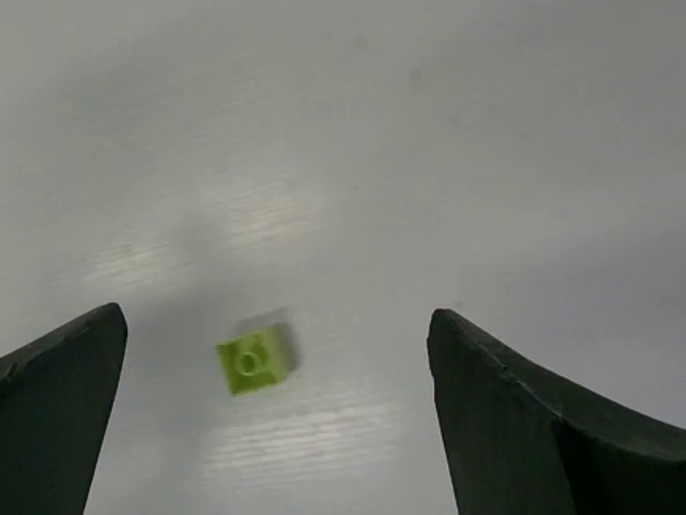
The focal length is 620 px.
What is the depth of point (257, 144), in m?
0.357
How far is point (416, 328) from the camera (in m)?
0.337
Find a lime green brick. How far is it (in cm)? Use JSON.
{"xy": [254, 359], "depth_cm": 34.9}
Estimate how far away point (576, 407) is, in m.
0.087
